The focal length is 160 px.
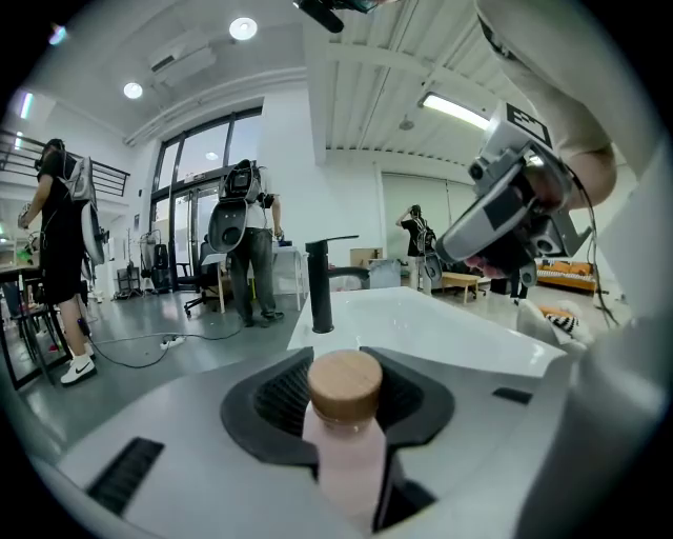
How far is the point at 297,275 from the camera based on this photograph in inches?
75.98

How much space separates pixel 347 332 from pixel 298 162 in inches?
134.45

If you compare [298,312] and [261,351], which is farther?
[298,312]

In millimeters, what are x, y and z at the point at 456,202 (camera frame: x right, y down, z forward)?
(3101, -1708, 3323)

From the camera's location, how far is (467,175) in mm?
3070

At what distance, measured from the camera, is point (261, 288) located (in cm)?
143.1

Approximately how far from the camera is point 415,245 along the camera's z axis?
2506mm

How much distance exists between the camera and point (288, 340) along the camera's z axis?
4.072 feet

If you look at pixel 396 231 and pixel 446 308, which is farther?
pixel 396 231

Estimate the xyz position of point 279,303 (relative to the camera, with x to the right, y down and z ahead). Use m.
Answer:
(-0.842, 0.514, 2.255)

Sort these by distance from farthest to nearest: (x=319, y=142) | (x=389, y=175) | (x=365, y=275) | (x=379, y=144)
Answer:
(x=389, y=175)
(x=379, y=144)
(x=319, y=142)
(x=365, y=275)

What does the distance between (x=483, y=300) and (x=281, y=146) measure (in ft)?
16.256

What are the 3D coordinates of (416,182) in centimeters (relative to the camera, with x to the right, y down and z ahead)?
(186.9, -200.0, 317.2)

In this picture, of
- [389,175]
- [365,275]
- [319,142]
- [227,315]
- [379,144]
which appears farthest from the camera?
[389,175]

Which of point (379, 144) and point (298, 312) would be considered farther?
point (379, 144)

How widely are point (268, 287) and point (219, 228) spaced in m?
0.709

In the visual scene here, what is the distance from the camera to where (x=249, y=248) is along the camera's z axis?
136.1 cm

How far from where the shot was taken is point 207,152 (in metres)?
2.916

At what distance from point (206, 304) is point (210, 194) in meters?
2.705

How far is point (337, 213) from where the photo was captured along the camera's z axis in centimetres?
295.4

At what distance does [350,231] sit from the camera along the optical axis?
118.61 inches

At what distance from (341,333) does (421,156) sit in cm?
424.5

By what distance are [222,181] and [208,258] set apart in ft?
8.414
